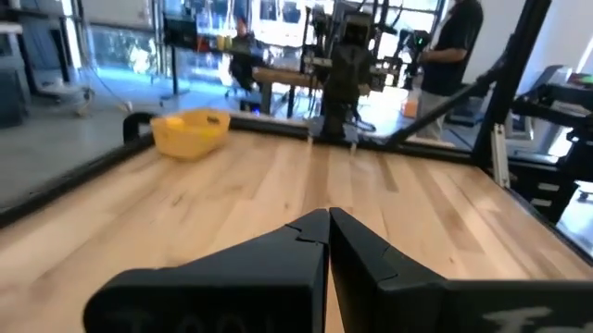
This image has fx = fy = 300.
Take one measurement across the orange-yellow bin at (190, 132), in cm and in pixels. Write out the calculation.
Actual size ≈ 15.6 cm
Opposite edges: (155, 143), (228, 126)
Size in pixels = √((228 − 155)² + (143 − 126)²) = 75 px
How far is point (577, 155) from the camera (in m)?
0.71
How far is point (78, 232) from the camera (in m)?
0.34
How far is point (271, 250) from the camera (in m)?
0.07
